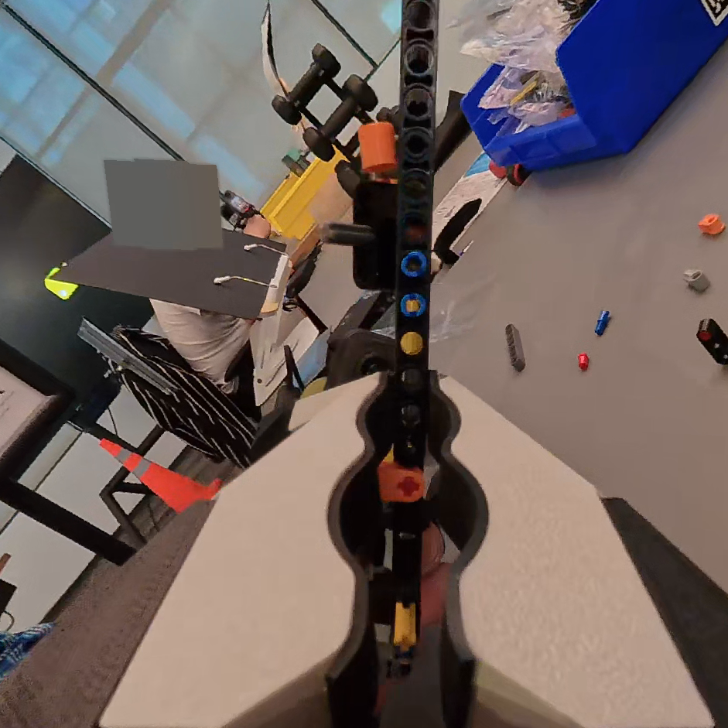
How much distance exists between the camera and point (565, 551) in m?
0.080

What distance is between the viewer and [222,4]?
16.211 feet

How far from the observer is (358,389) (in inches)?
4.79

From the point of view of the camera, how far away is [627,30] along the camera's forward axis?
19.27 inches

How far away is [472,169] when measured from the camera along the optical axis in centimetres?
99.6

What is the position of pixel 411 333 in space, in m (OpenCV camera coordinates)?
(0.011, -0.005, 0.132)

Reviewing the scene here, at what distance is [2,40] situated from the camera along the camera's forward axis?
4.717 metres

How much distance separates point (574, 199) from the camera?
54.7 cm

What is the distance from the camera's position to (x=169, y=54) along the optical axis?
194.34 inches
